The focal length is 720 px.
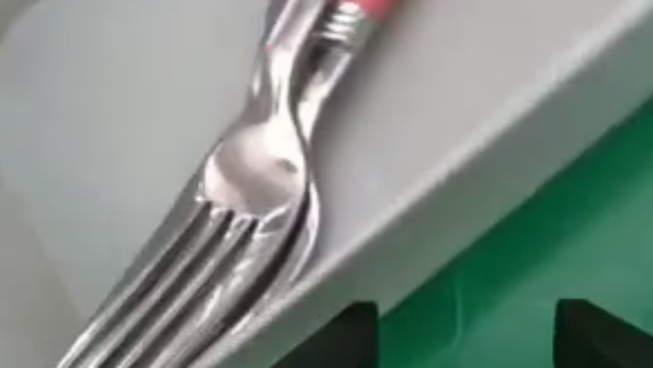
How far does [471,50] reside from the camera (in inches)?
6.29

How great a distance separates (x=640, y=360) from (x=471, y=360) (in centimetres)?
6.7

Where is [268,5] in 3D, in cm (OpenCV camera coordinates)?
(-1.2, -3.9, 16.3)

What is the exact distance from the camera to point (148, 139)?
180 millimetres

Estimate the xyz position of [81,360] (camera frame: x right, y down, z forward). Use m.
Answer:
(-0.052, 0.038, 0.158)

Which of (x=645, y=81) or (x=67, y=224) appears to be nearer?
(x=645, y=81)

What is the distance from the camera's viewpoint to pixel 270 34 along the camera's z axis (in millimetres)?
159

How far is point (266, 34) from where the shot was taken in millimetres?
160

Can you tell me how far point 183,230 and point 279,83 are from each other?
3.7cm

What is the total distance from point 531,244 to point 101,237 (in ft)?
0.328

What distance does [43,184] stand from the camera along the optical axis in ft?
0.610

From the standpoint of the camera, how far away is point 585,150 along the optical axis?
0.483 ft

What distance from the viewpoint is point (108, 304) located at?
0.157m

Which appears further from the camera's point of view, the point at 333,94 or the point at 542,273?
the point at 333,94

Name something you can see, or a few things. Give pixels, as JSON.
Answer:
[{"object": "clear bin", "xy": [573, 45]}]

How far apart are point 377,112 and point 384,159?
0.037 feet

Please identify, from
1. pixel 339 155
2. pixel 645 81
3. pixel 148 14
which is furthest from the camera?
pixel 148 14

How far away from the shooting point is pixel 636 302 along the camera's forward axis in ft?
0.446
